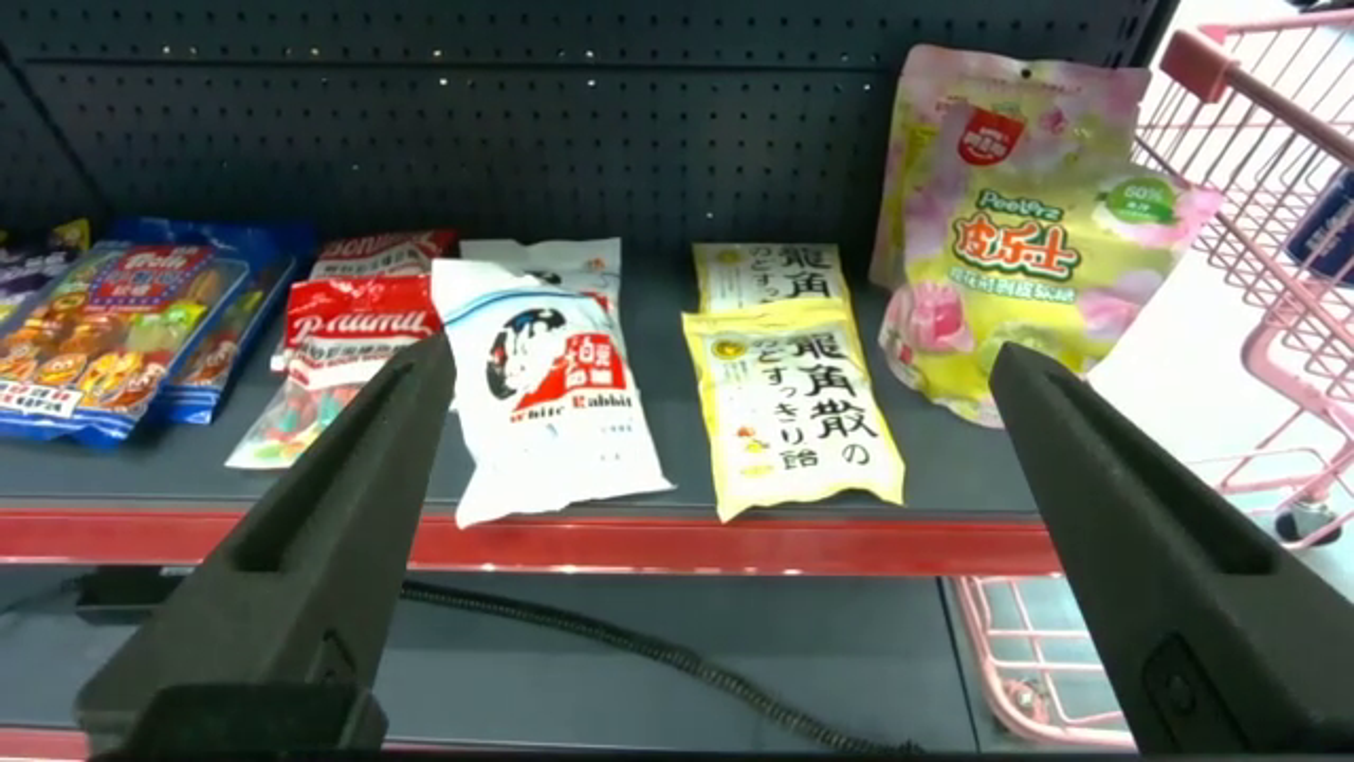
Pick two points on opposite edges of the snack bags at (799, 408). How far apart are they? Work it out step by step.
Real span ≈ 12.1 cm
Opposite edges: (708, 426), (872, 395)
Span in the image = √((872 − 708)² + (426 − 395)²) = 167 px
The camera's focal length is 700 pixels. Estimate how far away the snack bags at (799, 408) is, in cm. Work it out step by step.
Depth = focal length × real span / span in the image = 700 × 12.1 / 167 = 50.7 cm
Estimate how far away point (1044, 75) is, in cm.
49.2
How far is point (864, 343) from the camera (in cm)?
56.4
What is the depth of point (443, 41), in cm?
51.9
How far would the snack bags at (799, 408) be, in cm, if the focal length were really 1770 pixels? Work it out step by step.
Depth = focal length × real span / span in the image = 1770 × 12.1 / 167 = 128.2 cm
